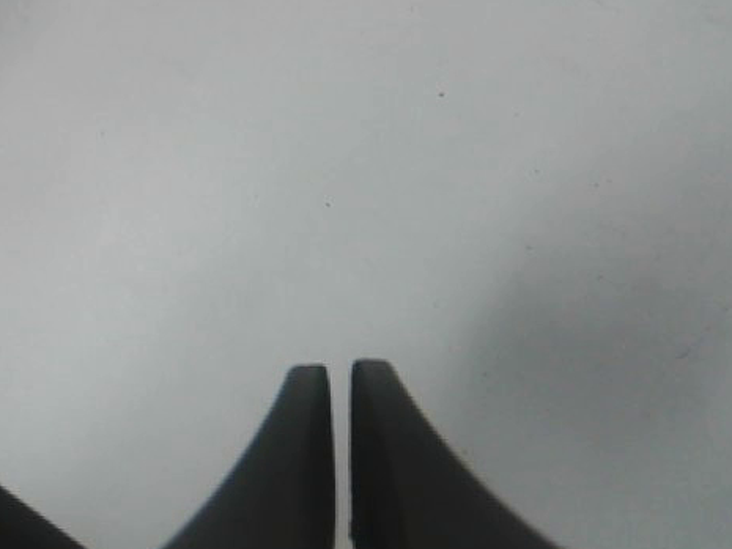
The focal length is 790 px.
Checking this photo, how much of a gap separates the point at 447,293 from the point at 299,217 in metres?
0.06

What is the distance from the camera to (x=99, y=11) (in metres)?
0.27

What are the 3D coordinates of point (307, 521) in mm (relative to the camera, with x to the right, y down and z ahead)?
(-6, 24, 79)

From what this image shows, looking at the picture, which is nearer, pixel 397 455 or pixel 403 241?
pixel 397 455

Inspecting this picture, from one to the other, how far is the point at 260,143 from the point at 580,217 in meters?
0.11

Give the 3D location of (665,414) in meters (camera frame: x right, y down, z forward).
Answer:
(0.095, 0.044, 0.263)

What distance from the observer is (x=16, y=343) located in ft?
0.87

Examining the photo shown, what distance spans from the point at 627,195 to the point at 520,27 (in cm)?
6.6

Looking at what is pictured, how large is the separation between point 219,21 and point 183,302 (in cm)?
9.7

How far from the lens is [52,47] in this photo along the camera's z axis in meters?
0.27

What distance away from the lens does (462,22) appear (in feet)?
0.86

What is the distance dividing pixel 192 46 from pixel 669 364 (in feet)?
0.62

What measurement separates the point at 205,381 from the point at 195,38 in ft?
0.38

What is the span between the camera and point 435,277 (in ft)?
0.86

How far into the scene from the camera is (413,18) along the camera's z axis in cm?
26.3

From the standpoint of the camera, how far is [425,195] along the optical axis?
0.26 meters

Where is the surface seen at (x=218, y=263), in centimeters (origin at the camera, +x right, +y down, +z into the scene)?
(-5.0, -0.4, 26.3)

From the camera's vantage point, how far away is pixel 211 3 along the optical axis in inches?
10.37

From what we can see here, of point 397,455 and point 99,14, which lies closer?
point 397,455

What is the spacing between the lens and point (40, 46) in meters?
0.27
